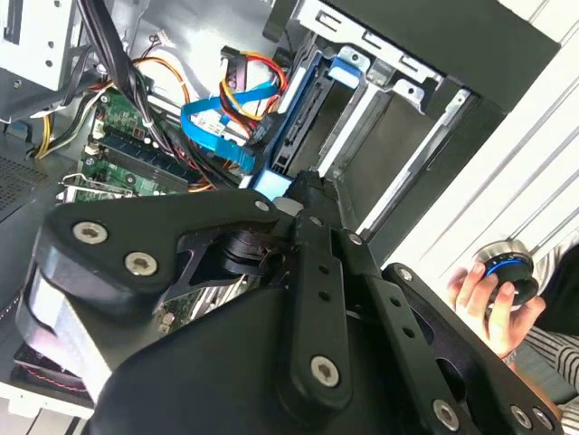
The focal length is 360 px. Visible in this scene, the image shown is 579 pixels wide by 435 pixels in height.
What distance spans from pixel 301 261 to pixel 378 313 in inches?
0.90

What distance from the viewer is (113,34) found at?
21.2 cm

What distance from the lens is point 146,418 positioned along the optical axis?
0.050m

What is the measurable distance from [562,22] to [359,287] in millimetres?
368

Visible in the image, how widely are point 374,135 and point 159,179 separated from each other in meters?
0.220

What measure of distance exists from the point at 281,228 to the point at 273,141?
0.082m

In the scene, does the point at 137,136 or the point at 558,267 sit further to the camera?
the point at 558,267

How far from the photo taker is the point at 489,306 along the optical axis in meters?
0.410

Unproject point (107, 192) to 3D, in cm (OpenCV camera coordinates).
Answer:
(-18.9, -2.4, 37.4)

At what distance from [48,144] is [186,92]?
14.8 centimetres

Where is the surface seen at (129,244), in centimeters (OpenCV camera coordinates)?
(-3.2, 0.6, 7.2)

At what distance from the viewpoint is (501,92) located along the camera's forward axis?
178 mm

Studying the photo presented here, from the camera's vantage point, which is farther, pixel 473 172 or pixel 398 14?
pixel 473 172

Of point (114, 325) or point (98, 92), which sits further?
point (98, 92)

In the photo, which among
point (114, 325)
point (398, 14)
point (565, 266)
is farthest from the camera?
point (565, 266)

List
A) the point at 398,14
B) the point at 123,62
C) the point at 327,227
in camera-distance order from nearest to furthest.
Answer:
the point at 327,227
the point at 398,14
the point at 123,62

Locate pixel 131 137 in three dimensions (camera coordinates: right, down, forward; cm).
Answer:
(-15.5, -7.8, 35.5)

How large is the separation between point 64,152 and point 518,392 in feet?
1.397

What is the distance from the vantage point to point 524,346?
2.400 ft

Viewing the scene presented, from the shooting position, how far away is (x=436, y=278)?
470 millimetres

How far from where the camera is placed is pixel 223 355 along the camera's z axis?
2.53 inches

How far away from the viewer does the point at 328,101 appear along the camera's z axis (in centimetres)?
20.5

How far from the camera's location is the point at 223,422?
0.054 metres
